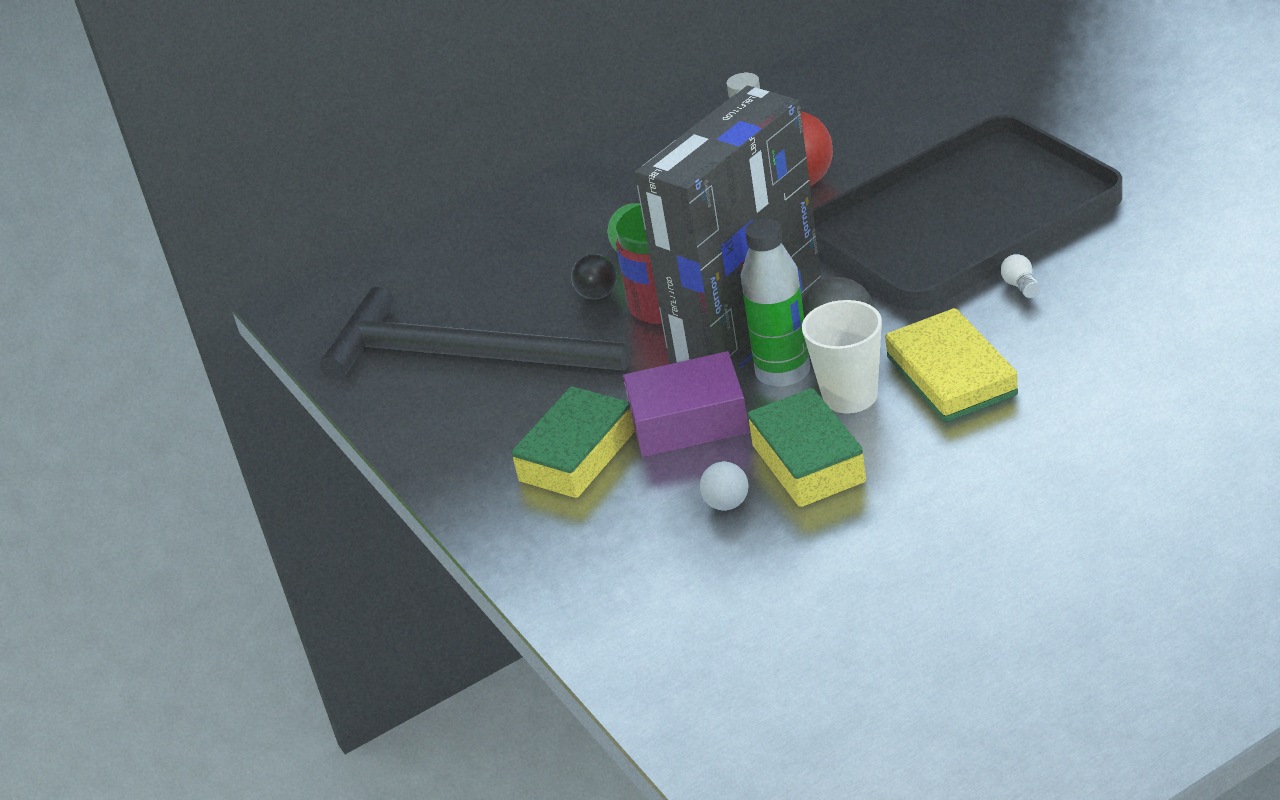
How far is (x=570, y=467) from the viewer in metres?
1.769

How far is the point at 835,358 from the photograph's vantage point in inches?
69.95

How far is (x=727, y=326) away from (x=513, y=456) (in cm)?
22.2

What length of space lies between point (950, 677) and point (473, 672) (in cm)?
124.1

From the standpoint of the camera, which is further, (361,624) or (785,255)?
(361,624)

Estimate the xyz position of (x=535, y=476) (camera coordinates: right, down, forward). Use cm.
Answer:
(-8.8, 6.5, 180.0)

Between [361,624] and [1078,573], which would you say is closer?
[1078,573]

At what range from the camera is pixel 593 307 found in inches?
78.82

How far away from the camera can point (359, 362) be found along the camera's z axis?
1.991m

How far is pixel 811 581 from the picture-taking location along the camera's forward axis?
166.9cm

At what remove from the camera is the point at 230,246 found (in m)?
2.230

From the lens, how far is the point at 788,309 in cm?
181.9

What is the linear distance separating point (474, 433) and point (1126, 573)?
0.587 meters

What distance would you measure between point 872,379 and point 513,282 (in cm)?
41.6

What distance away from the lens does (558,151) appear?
239.9 centimetres

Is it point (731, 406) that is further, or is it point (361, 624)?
point (361, 624)

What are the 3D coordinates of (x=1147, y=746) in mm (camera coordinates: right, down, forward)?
(355, 242, 1489)
